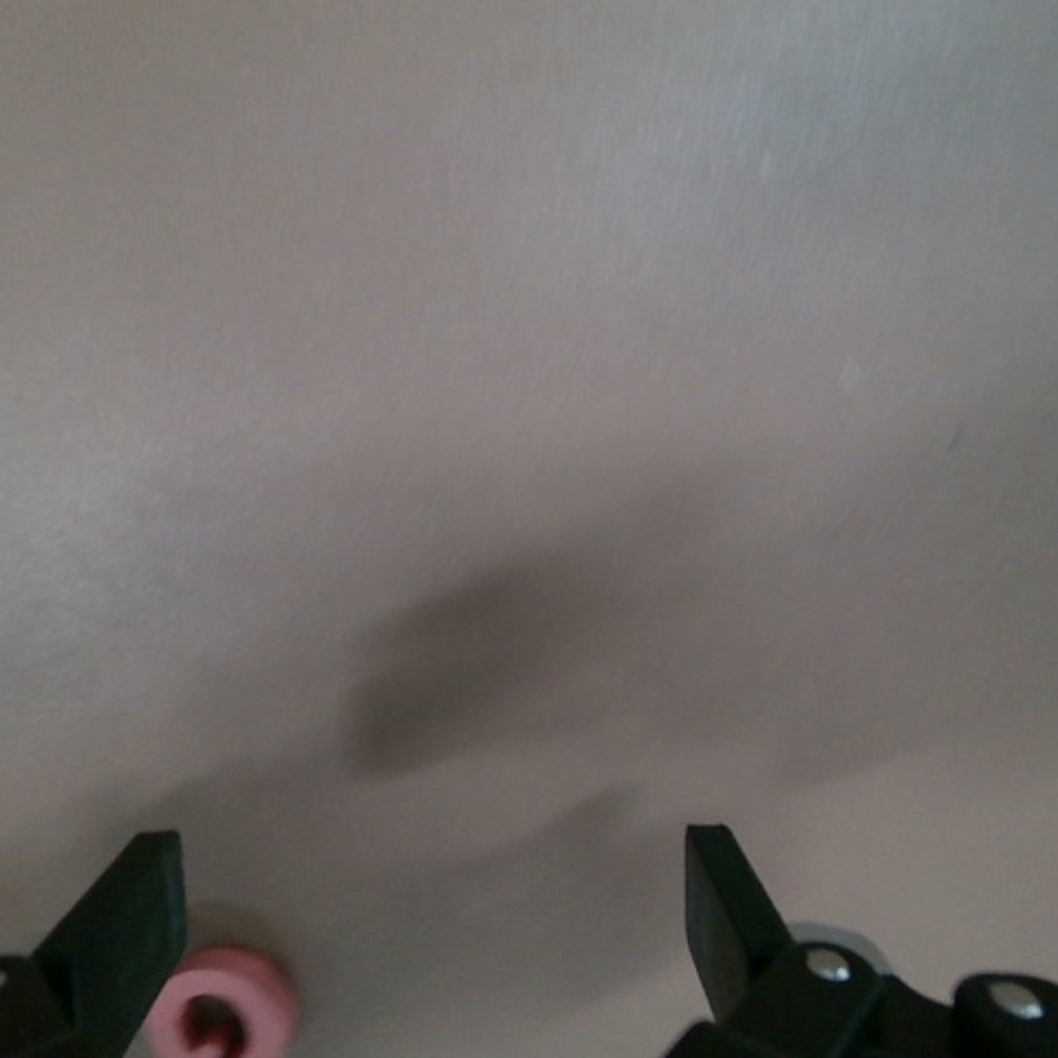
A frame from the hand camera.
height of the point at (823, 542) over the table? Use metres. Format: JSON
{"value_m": 0.000}

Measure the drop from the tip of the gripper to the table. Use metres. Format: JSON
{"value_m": 0.024}

